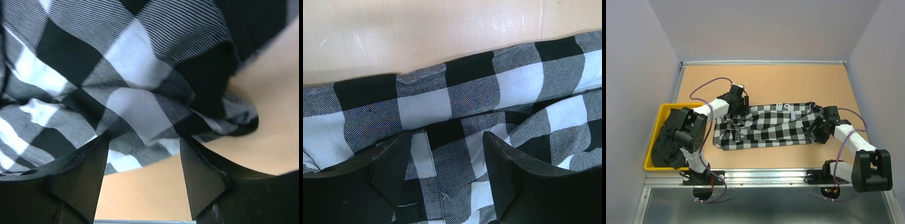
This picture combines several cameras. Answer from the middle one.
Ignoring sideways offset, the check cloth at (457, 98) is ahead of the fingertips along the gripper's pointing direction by 2.2 centimetres.
